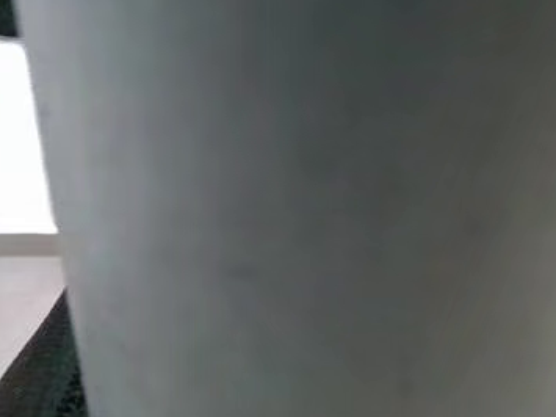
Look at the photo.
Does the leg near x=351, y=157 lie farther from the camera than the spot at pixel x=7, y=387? no
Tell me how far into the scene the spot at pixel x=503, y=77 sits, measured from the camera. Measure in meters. 0.04 meters.
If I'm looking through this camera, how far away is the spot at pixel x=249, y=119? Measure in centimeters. That's 4 centimeters.
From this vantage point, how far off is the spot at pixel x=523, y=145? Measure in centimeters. Somewhere near 4 centimeters.
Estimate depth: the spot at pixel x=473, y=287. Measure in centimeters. Maybe 5 centimeters.
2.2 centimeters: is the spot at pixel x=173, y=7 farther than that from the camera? yes
